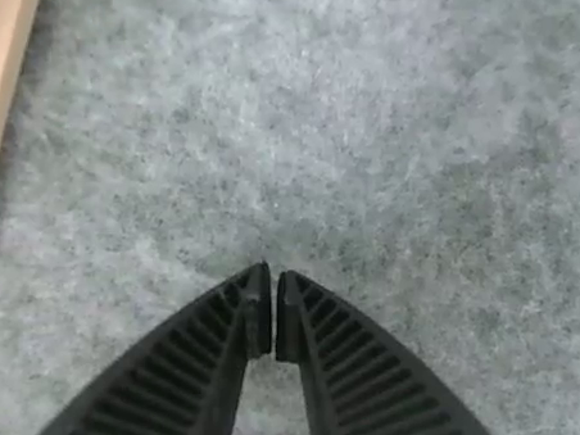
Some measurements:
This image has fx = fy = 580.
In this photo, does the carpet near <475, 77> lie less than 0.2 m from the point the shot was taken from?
yep
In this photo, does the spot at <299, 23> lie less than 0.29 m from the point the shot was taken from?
yep
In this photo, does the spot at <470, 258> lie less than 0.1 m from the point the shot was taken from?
nope
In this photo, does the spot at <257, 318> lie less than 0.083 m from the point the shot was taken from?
nope
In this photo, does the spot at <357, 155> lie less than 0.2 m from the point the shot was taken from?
yep
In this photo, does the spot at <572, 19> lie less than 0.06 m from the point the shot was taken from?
nope
